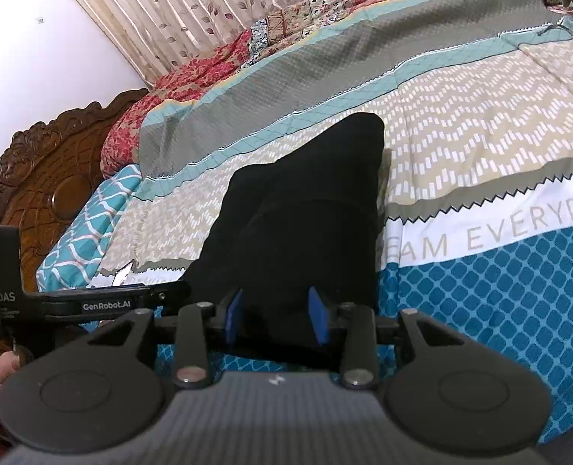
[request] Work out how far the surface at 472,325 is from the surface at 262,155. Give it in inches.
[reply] Roughly 18.0 in in a straight line.
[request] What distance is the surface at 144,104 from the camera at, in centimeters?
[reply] About 108.3 cm from the camera.
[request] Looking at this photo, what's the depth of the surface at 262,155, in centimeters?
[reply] The camera is 51.9 cm from the surface at 262,155.
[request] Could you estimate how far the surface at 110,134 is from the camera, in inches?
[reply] 39.7 in from the camera.
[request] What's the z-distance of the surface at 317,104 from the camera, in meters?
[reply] Close to 0.548 m.
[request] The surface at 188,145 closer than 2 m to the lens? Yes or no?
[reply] yes
